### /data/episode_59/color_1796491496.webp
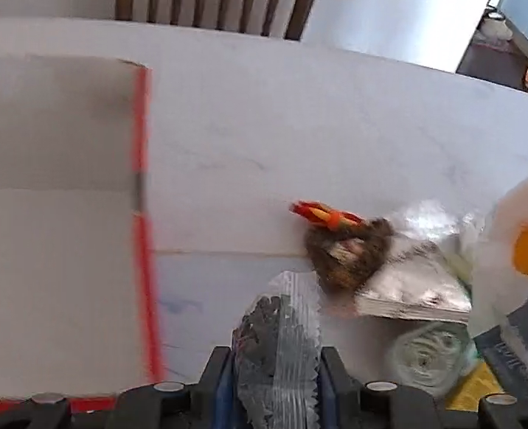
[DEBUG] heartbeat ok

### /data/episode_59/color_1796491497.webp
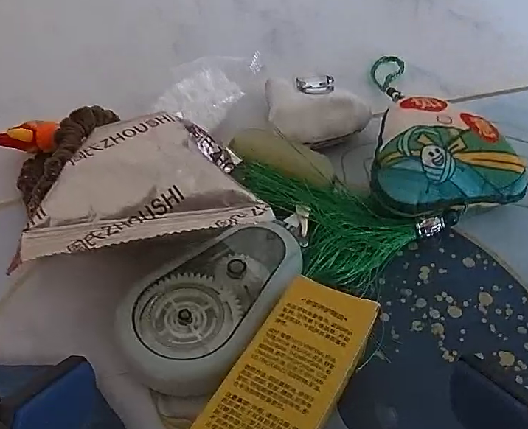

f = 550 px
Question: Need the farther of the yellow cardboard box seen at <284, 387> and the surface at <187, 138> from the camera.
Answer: The surface at <187, 138>.

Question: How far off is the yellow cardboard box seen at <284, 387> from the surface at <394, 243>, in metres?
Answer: Approx. 0.095 m.

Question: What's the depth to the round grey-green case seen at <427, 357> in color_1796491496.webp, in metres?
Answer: Approx. 0.338 m.

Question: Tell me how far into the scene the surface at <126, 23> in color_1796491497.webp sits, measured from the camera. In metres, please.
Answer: Approx. 0.370 m.

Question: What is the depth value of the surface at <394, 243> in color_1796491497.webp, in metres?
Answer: Approx. 0.228 m.

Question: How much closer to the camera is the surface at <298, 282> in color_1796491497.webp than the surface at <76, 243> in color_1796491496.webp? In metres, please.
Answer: 0.168 m.

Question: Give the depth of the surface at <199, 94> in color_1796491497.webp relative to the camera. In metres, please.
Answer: Approx. 0.267 m.

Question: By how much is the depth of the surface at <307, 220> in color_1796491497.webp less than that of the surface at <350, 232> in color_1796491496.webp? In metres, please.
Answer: 0.162 m.

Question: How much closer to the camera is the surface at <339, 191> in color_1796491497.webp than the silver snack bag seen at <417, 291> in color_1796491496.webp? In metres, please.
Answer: 0.094 m.

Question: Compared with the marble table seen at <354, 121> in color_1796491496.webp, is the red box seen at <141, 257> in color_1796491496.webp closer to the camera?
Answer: Yes.

